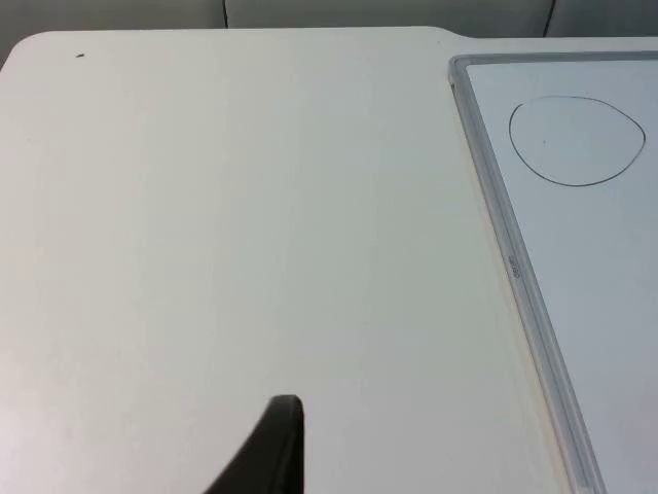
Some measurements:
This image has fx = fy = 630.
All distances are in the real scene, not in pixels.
The estimated distance from the spot at pixel <62, 38> to the spot at pixel <391, 286> is 49.3cm.
From where the picture was taken, the spot at pixel <305, 16> is about 77.6cm away.
The distance from the camera to the spot at pixel <281, 306> is 46.7cm.
Seen from the camera, the spot at pixel <120, 376> lies at a depth of 42.7cm.
The spot at pixel <187, 325> and the spot at pixel <62, 38> differ in depth, and the closer of them is the spot at pixel <187, 325>.
From the spot at pixel <522, 394> to the spot at pixel <281, 306> it is 17.9cm.
Looking through the camera, the spot at pixel <522, 394> is about 42.2cm away.
The estimated depth of the spot at pixel <391, 286> from the camera is 48.0cm.
